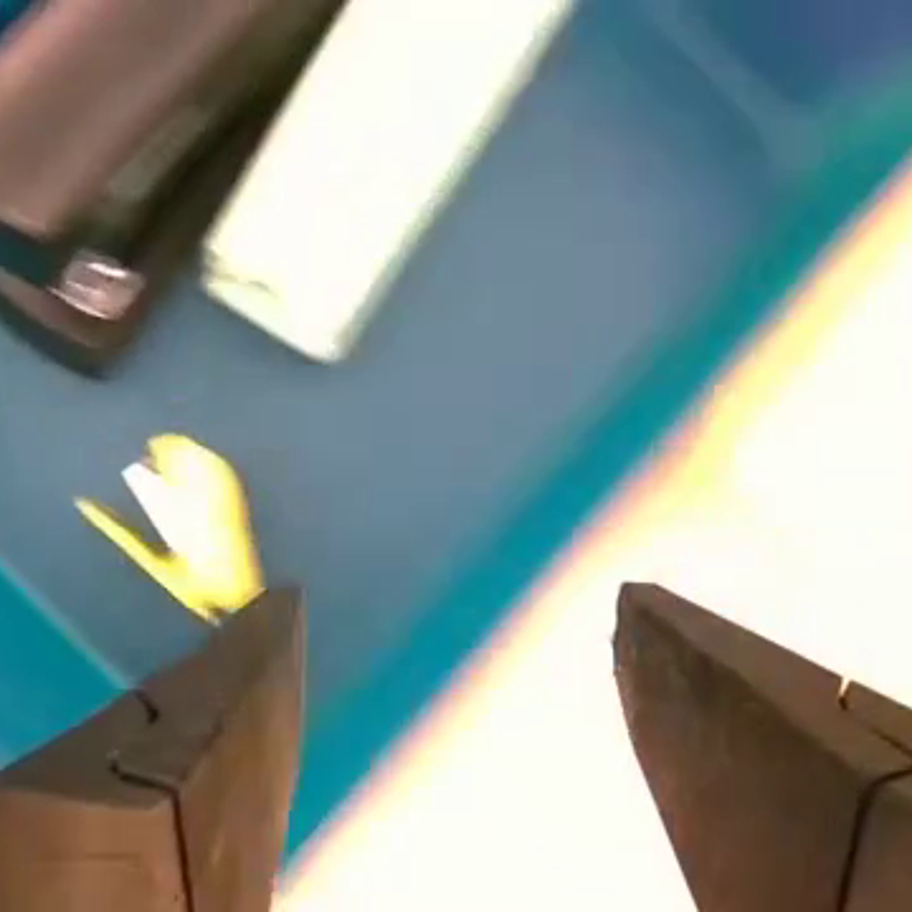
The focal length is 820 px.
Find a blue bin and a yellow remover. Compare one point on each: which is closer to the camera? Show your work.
Blue bin: at (573, 381), depth ≈ 21.2 cm
Yellow remover: at (186, 520), depth ≈ 18.5 cm
Compare the depths: 18.5 < 21.2
Answer: yellow remover
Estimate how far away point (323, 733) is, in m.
0.20
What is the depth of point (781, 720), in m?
0.07
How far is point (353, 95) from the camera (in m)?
0.17
